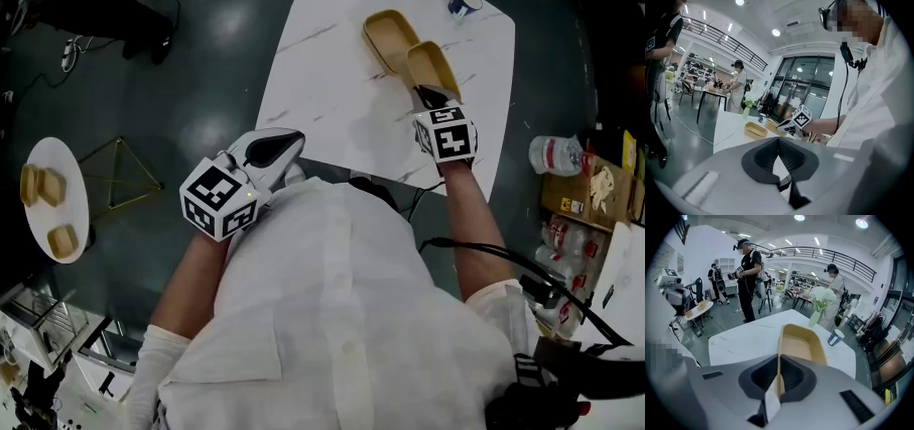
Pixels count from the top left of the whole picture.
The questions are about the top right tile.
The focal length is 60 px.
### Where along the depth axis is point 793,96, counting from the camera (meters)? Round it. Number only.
3.34

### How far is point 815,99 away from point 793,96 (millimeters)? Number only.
1088

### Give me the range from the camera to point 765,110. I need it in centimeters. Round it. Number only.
368

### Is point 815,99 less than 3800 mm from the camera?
Yes

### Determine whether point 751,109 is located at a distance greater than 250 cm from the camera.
Yes

